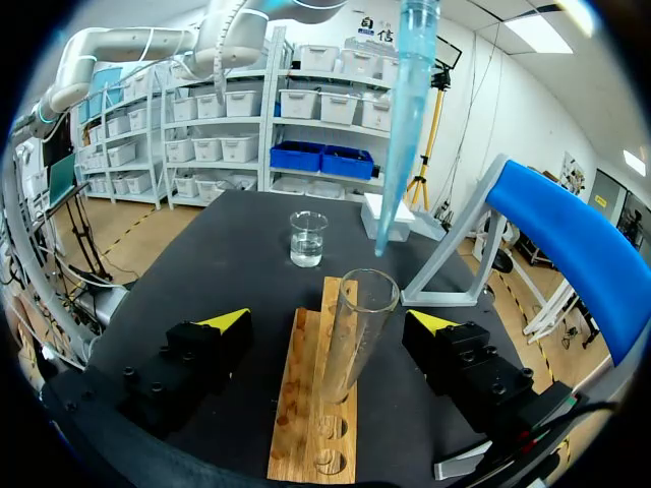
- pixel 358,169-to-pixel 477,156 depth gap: 0.37 metres
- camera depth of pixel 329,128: 2.00 metres
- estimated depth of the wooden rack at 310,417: 0.12 metres
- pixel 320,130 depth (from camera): 2.01 metres
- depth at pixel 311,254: 0.37 metres
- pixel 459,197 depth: 2.32 metres
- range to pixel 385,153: 2.10 metres
